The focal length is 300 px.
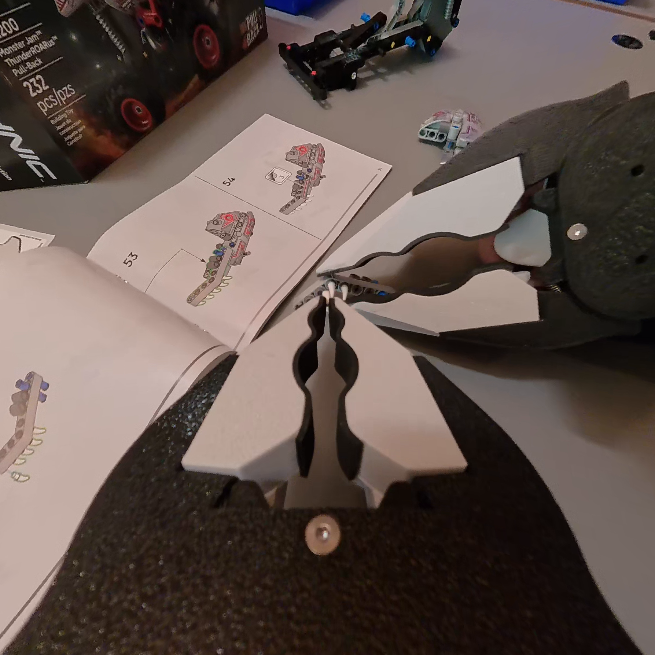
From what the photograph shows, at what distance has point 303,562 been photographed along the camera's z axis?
46mm

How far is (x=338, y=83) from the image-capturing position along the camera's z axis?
28.8cm

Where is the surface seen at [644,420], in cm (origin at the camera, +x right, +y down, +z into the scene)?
(17.4, 5.2, 16.3)

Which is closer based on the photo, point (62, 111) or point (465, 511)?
point (465, 511)

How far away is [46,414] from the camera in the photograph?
5.16 inches

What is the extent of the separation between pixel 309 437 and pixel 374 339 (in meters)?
0.043

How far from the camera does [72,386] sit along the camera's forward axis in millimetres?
133

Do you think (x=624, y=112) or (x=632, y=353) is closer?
(x=624, y=112)

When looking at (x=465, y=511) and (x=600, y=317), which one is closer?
(x=465, y=511)

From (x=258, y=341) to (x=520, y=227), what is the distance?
12.8 centimetres

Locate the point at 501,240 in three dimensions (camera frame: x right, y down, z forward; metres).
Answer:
(0.086, -0.043, 0.148)

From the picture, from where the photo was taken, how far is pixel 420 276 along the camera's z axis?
19.9 centimetres

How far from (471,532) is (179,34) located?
0.356m

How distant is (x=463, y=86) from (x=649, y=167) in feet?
0.916

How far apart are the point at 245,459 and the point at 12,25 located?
257 mm

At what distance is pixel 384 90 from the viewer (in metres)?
0.294

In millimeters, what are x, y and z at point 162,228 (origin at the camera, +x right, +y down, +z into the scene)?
(-111, -66, 200)

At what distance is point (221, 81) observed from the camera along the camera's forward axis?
0.946 feet

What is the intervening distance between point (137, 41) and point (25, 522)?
0.988 ft

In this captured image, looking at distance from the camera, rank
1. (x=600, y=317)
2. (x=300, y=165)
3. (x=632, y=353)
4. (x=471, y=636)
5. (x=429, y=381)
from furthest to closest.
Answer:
1. (x=300, y=165)
2. (x=632, y=353)
3. (x=600, y=317)
4. (x=429, y=381)
5. (x=471, y=636)

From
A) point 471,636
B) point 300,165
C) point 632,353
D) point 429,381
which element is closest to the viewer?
point 471,636

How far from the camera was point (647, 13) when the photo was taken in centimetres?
40.2

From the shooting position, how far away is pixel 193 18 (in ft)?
0.796
